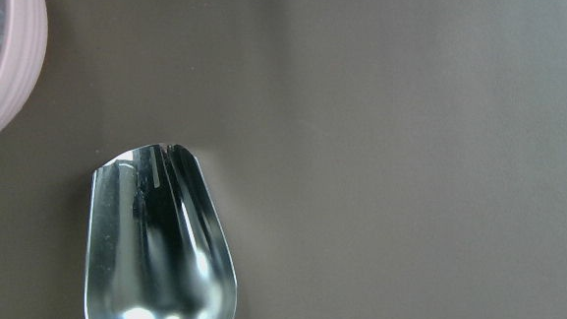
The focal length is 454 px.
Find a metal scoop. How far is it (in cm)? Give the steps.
Location: (158, 273)
Opposite edges: (86, 262), (232, 262)
Span in the image = 232 − 86 = 146 px
Actual span ≈ 9.3 cm
Distance = focal length × actual span ÷ span in the image = 454 × 9.3 ÷ 146 = 28.9 cm
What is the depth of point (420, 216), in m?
0.32
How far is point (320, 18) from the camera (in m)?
0.32
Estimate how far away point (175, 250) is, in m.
0.29
